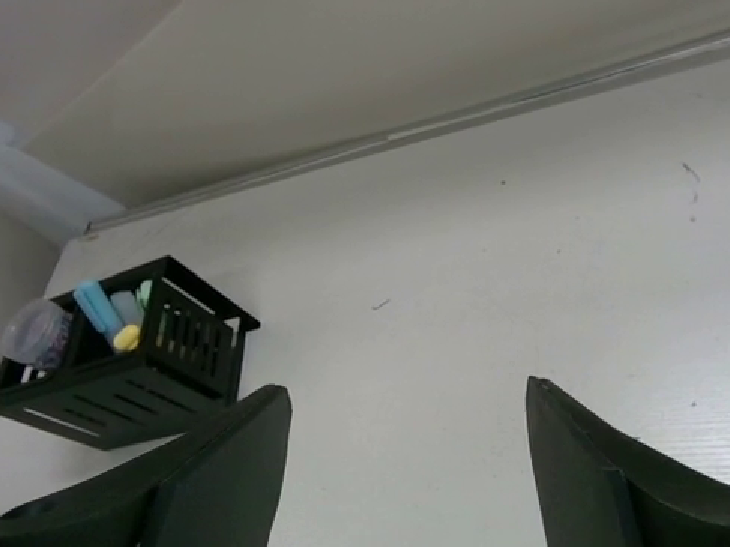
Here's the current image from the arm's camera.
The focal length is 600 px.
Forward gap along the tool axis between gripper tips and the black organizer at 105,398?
19.0 cm
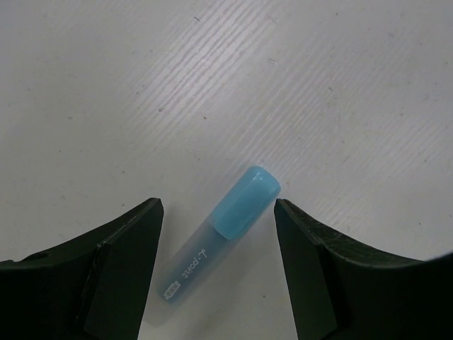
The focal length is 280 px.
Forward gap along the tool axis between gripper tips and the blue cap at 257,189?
1.4 cm
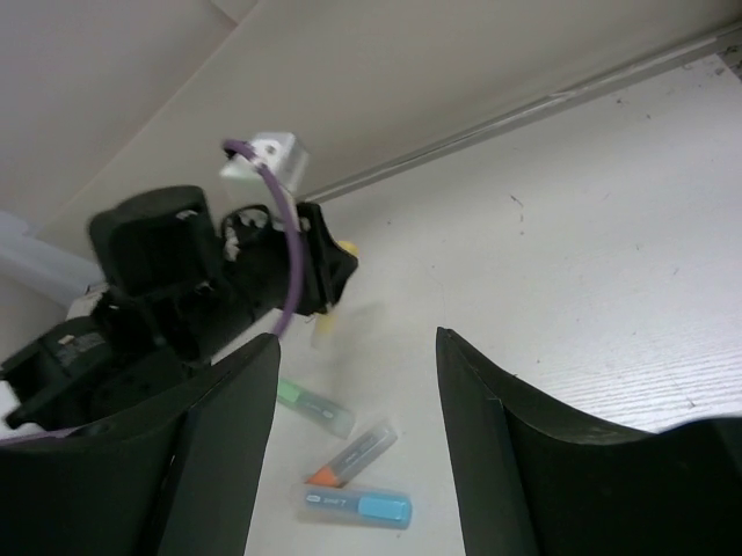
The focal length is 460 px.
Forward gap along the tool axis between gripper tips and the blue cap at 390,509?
2.4 cm
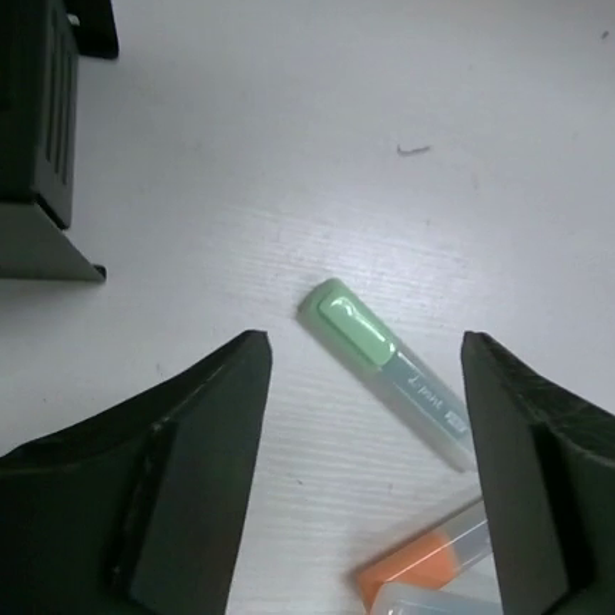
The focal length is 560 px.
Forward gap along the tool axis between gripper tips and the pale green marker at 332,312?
6.5 cm
